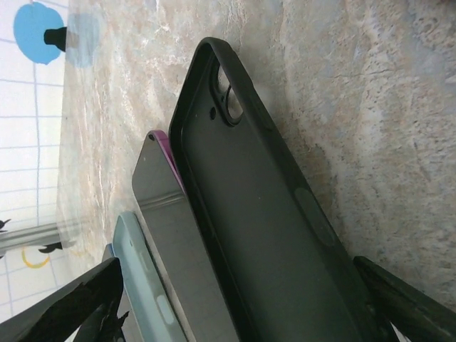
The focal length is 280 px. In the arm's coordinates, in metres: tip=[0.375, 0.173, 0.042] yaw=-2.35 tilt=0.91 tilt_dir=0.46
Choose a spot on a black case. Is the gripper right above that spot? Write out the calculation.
Black case: at (292, 285)
Where the gripper would land: (282, 252)
Gap right in the picture ≈ 0.005 m
Gap up in the picture ≈ -0.012 m
Picture right, in the arm's axes = (cos(yaw), sin(yaw)) = (cos(-2.35), sin(-2.35)) = (-0.703, -0.711)
Picture up, in the arm's axes = (-sin(yaw), cos(yaw)) = (0.711, -0.703)
Move = gap right × picture right + gap up × picture up = 0.005 × (-0.703, -0.711) + (-0.012) × (0.711, -0.703) = (-0.012, 0.005) m
Target = tip + move = (0.375, 0.173) + (-0.012, 0.005) = (0.363, 0.178) m
Distance to move = √((-0.012)² + 0.005²) = 0.013 m
Lined up (within 0.02 m)? 0.013 < 0.02, so yes
